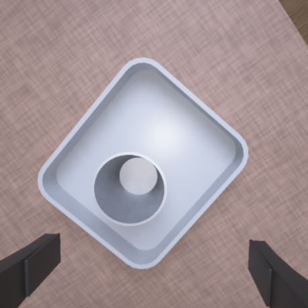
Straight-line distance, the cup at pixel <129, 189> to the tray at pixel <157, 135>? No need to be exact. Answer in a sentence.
A string stretched from the cup at pixel <129, 189> to the tray at pixel <157, 135> would measure 9 centimetres.

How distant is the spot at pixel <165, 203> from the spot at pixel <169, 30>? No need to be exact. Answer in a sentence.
The actual distance between the spot at pixel <169, 30> and the spot at pixel <165, 203> is close to 25 centimetres.

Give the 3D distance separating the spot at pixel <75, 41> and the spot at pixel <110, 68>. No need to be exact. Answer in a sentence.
Measured in 3D, the distance from the spot at pixel <75, 41> to the spot at pixel <110, 68> is 6 centimetres.

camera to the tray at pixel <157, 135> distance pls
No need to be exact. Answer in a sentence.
Measured from the camera, the tray at pixel <157, 135> is 38 centimetres away.

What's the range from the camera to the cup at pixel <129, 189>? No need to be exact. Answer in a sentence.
The cup at pixel <129, 189> has a depth from the camera of 38 centimetres.

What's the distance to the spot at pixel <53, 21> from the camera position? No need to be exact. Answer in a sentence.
In this image, the depth of the spot at pixel <53, 21> is roughly 37 centimetres.

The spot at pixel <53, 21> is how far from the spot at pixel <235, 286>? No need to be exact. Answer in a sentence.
The straight-line distance between the spot at pixel <235, 286> and the spot at pixel <53, 21> is 48 centimetres.

